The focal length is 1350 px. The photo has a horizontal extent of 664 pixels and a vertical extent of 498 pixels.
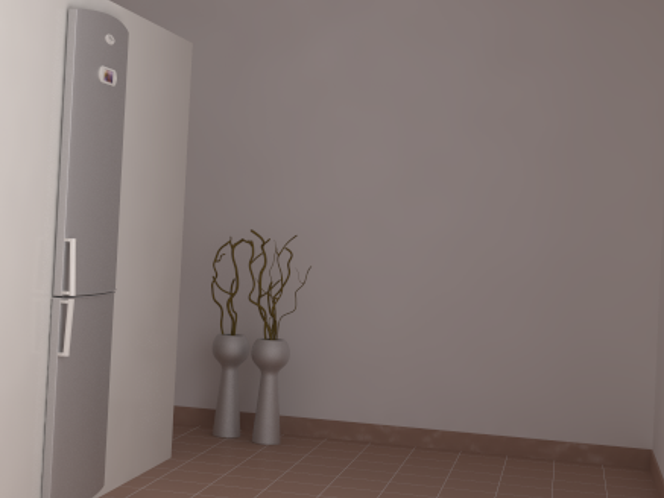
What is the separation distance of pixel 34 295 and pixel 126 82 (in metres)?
1.22

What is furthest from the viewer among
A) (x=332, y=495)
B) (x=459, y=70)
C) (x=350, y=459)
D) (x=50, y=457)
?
(x=459, y=70)

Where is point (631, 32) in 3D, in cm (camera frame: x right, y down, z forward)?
(153, -112, 711)

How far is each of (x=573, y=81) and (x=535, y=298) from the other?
3.77 feet

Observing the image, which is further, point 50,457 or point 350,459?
point 350,459

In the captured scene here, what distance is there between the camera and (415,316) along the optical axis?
7.31 metres

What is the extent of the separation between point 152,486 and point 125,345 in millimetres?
618

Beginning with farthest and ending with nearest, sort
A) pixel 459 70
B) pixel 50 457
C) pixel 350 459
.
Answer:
pixel 459 70, pixel 350 459, pixel 50 457

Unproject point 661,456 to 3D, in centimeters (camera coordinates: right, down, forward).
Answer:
(150, 95, 645)

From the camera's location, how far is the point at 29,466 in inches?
185

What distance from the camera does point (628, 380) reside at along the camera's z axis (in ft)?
23.4

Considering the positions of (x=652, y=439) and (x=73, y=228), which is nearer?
(x=73, y=228)

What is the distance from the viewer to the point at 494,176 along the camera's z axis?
724cm

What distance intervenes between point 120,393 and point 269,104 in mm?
2341

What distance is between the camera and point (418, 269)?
288 inches

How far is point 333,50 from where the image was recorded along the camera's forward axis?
7.38 m

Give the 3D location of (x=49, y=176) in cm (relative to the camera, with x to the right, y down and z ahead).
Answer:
(-100, -26, 472)

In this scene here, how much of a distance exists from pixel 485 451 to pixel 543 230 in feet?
3.94

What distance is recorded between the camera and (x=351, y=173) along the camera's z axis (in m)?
7.37

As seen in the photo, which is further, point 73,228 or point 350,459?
point 350,459

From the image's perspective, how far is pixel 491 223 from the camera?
23.8ft

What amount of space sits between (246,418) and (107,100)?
2849mm

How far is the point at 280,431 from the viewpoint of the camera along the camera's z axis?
293 inches
